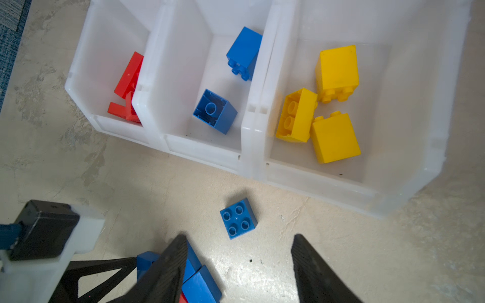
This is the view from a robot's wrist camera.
Quick one, camera's view: which side of the yellow brick at (336,68) is farther from the gripper, right or left?
right
To fix the centring error on the yellow brick at (336,68), should the camera be rotated left or right?
right
